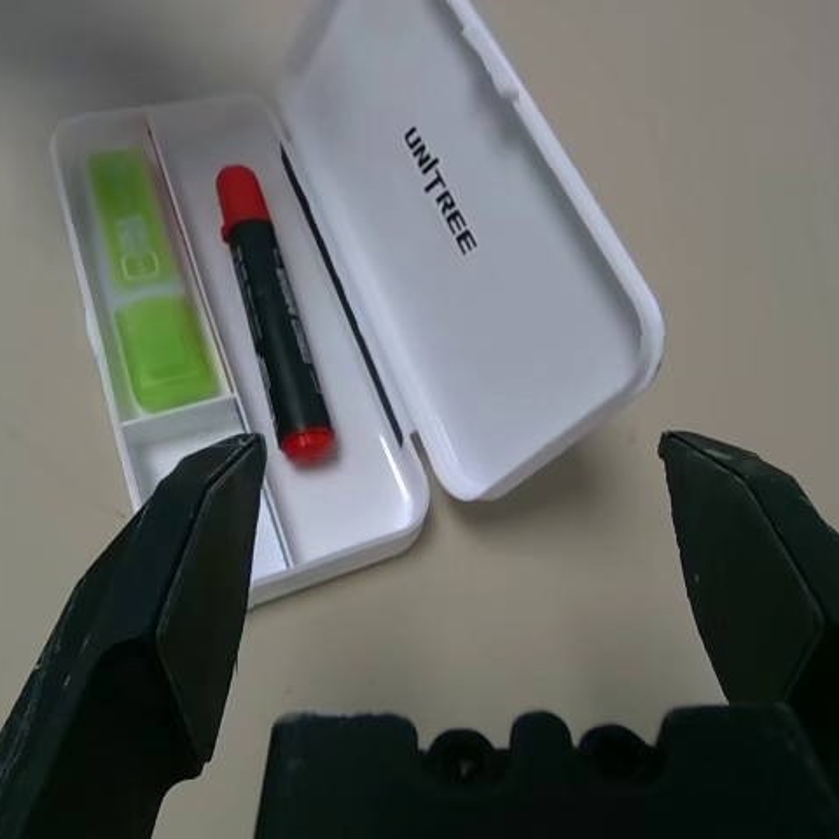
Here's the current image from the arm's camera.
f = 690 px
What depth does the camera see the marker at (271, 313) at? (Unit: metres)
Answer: 0.228 metres
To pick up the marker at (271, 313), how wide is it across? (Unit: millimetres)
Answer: 16 millimetres
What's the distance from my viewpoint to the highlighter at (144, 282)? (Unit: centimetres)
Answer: 23.1 centimetres
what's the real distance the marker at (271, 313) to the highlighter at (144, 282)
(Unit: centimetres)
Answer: 4.5 centimetres
